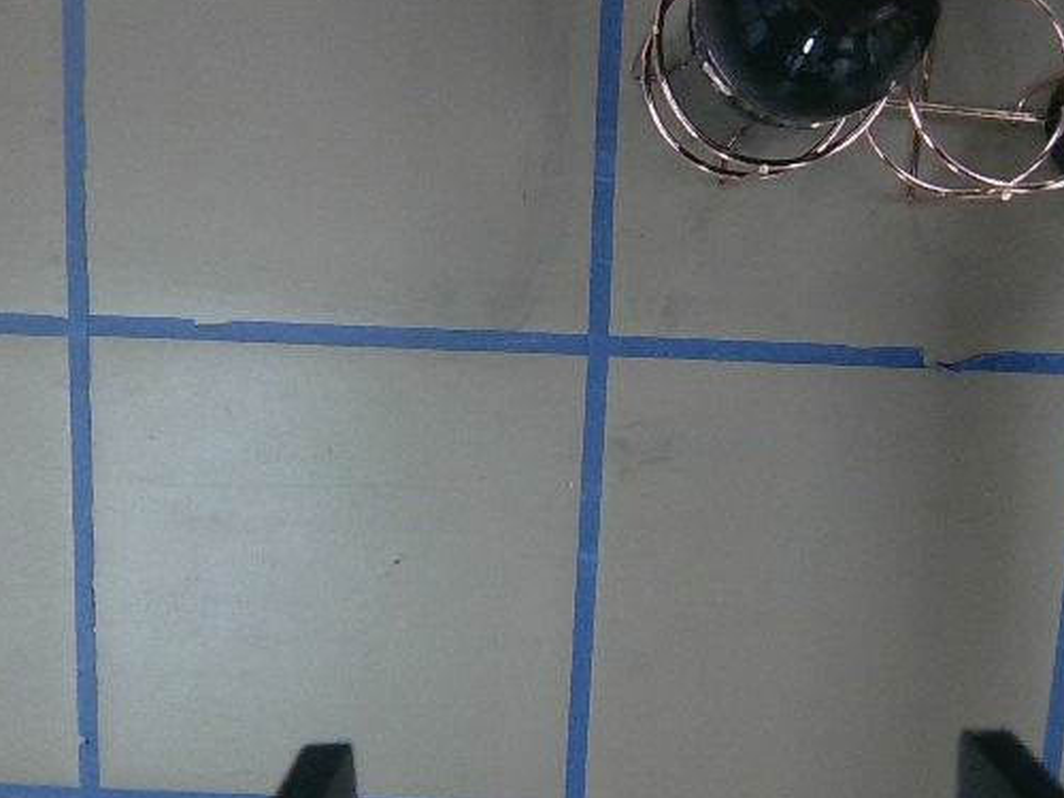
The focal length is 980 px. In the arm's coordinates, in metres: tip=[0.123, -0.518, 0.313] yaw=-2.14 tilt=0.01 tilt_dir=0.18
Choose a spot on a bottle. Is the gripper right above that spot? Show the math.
Bottle: at (816, 5)
Spot straight below the gripper: (610, 461)
Gap right in the picture ≈ 0.055 m
Gap up in the picture ≈ 0.154 m
Picture right, in the arm's axes = (cos(yaw), sin(yaw)) = (cos(-2.14), sin(-2.14)) = (-0.539, -0.842)
Picture up, in the arm's axes = (-sin(yaw), cos(yaw)) = (0.842, -0.539)
Move = gap right × picture right + gap up × picture up = 0.055 × (-0.539, -0.842) + 0.154 × (0.842, -0.539) = (0.100, -0.129) m
Target = tip + move = (0.123, -0.518) + (0.100, -0.129) = (0.223, -0.647) m
Length of the move = √(0.100² + (-0.129)²) = 0.163 m
Lined up (within 0.02 m)? 0.163 ≥ 0.02, so no
